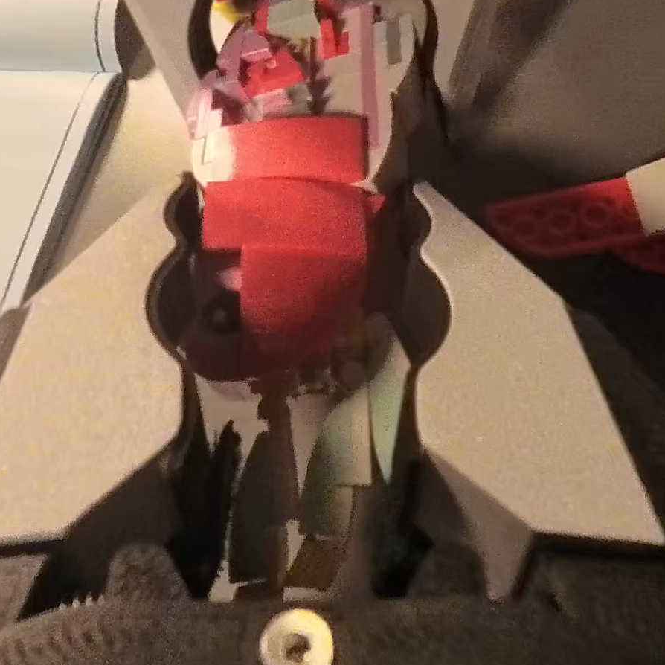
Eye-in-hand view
How far back from the lens is the surface at <42, 401>? Use cm. Round it. Format: JSON
=> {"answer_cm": 8}
Where along the depth axis is the surface at <291, 291>, counting from the camera? Use cm. Round it. Format: JSON
=> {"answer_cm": 12}
Camera distance of the surface at <89, 135>? Use cm. Round it. Format: JSON
=> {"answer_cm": 20}
The surface at <68, 427> vs the surface at <225, 240>, which is nearer the lens? Format: JSON
=> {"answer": "surface at <68, 427>"}
